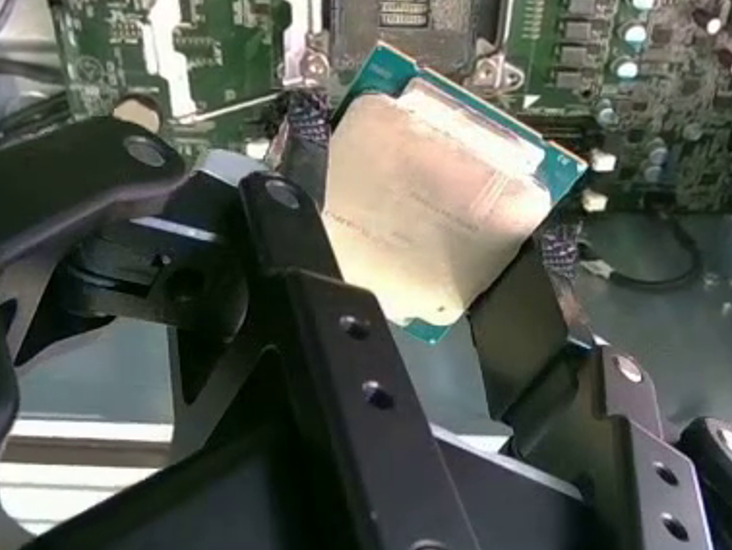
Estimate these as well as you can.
[request] From the camera's viewpoint, is the surface at (655, 55) closer in than the surface at (488, 380)?
a. No
b. Yes
[reply] a
[request] Order the surface at (647, 95) and the surface at (78, 165) by distance to the camera: which is closest?
a. the surface at (647, 95)
b. the surface at (78, 165)
[reply] b
[request] In terms of distance to the camera, which is greater: the surface at (86, 295) or the surface at (275, 0)?
a. the surface at (275, 0)
b. the surface at (86, 295)
[reply] a
